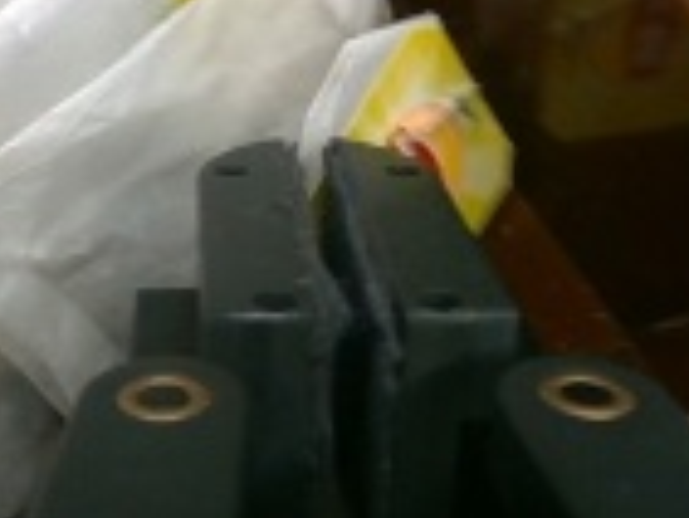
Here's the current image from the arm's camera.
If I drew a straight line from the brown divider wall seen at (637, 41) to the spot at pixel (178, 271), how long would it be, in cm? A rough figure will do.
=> 5 centimetres
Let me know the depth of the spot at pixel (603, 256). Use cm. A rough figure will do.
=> 12 centimetres
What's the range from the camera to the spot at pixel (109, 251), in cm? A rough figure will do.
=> 10 centimetres
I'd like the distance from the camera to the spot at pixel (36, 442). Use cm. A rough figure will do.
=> 10 centimetres
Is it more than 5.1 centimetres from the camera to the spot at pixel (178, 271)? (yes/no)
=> Yes
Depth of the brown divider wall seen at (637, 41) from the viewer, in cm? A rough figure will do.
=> 10 centimetres
